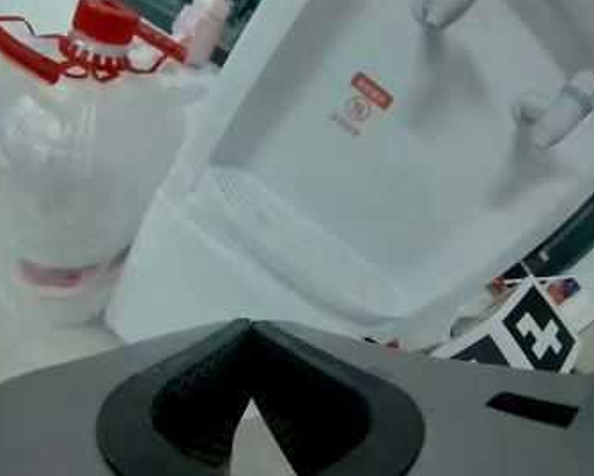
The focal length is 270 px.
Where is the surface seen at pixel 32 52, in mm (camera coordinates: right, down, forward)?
(-167, -115, 93)

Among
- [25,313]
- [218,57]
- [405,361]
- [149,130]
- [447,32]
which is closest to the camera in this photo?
[405,361]

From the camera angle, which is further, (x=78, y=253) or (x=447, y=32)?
(x=78, y=253)

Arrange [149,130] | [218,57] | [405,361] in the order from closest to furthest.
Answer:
[405,361] < [149,130] < [218,57]

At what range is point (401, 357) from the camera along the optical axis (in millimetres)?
83

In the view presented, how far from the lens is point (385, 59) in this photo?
16.7cm

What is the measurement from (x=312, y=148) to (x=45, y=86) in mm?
236

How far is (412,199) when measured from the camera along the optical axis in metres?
0.23

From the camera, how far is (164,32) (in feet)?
1.82

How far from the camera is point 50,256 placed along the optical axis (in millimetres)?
223

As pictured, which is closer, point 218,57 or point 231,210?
point 231,210

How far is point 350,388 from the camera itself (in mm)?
66

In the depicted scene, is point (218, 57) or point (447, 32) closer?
point (447, 32)

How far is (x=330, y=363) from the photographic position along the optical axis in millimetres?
79

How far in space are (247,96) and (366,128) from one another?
95 mm

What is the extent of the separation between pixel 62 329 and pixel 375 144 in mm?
566

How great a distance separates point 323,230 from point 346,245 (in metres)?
0.03

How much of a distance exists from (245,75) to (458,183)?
19.1 centimetres

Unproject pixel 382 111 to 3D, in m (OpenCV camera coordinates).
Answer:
(0.067, -0.093, 0.189)

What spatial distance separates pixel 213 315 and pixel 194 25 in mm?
517

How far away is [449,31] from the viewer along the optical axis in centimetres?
14.8

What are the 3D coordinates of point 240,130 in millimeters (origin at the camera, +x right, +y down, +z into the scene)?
(-43, -83, 194)

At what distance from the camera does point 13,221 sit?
172 mm
